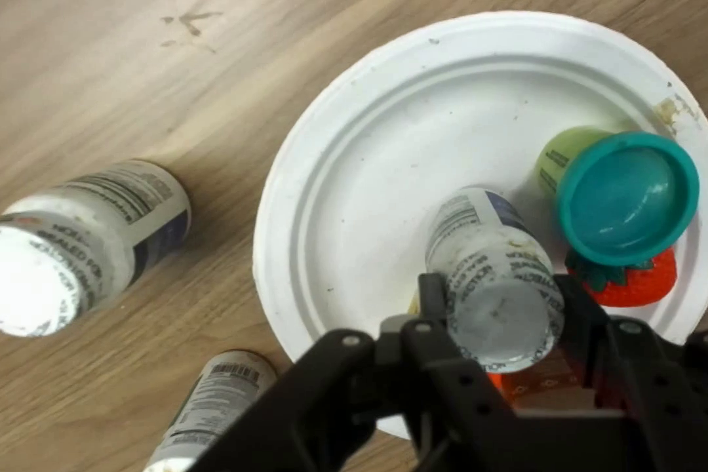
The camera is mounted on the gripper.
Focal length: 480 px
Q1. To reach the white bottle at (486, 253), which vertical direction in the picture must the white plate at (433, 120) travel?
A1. Down.

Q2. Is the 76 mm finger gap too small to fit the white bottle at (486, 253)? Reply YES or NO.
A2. NO.

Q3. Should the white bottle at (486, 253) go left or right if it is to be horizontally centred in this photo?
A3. Left.

